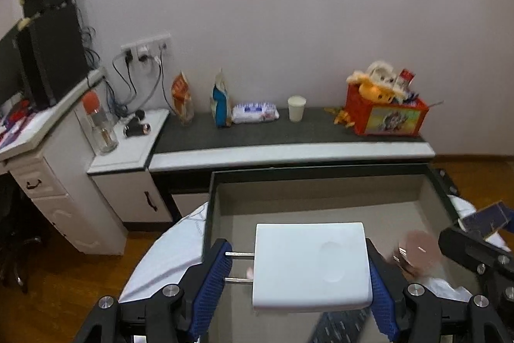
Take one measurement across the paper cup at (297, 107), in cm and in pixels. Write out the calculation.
Real span: about 11.7 cm
Opposite edges: (297, 95), (297, 122)
Apparent span = 122 - 95 = 27 px
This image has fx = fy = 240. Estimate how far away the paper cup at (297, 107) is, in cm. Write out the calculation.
Depth = focal length * real span / apparent span = 240 * 11.7 / 27 = 104.0 cm
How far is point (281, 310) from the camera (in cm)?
8.7
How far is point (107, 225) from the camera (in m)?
0.834
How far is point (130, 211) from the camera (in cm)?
90.9
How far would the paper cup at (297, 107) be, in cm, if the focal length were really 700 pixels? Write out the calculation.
Depth = focal length * real span / apparent span = 700 * 11.7 / 27 = 303.3 cm
